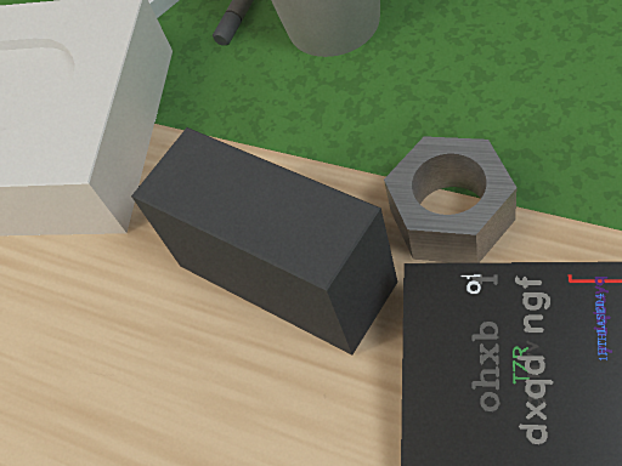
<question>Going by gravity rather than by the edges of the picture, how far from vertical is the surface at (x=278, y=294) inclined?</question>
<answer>0°</answer>
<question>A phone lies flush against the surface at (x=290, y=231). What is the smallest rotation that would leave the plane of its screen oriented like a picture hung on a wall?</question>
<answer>90°</answer>
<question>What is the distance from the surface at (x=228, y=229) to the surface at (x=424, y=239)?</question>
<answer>2.6 inches</answer>
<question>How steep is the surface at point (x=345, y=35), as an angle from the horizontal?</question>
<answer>83°</answer>
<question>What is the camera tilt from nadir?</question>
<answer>33°</answer>
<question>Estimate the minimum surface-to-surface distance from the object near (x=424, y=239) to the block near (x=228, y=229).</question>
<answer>0.4 inches</answer>
